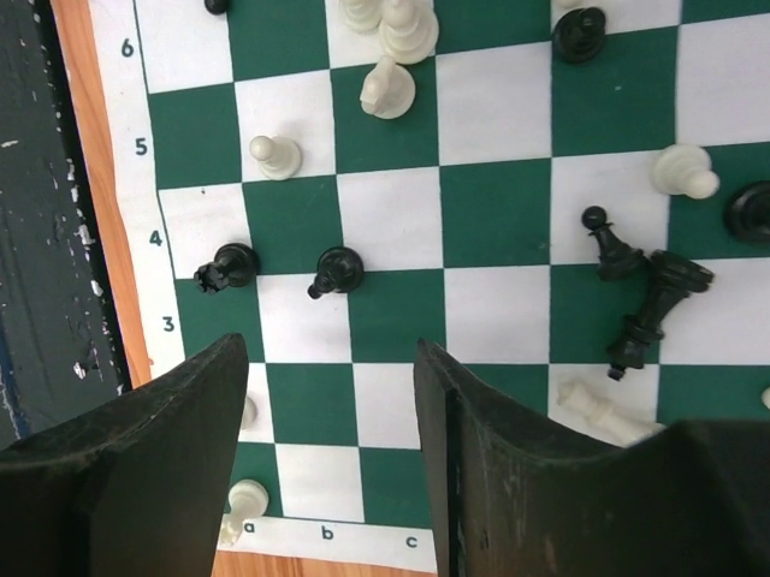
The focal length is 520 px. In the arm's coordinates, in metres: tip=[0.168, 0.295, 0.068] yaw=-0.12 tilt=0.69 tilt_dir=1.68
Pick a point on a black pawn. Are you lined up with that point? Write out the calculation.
Black pawn: pixel (769, 216)
Where the gripper would land, going straight down: (360, 305)
Offset right in the image ≈ 0.129 m
Offset up in the image ≈ 0.036 m
Image right, in the arm's axes = (cos(yaw), sin(yaw)) = (cos(-0.12), sin(-0.12)) = (0.993, -0.120)
Image up, in the arm's axes = (-sin(yaw), cos(yaw)) = (0.120, 0.993)
Move = offset right × image right + offset up × image up = 0.129 × (0.993, -0.120) + 0.036 × (0.120, 0.993) = (0.132, 0.020) m
Target = tip + move = (0.168, 0.295) + (0.132, 0.020) = (0.300, 0.315) m
Distance to move = √(0.132² + 0.020²) = 0.134 m
Lined up (within 0.02 m)? 0.134 ≥ 0.02, so no
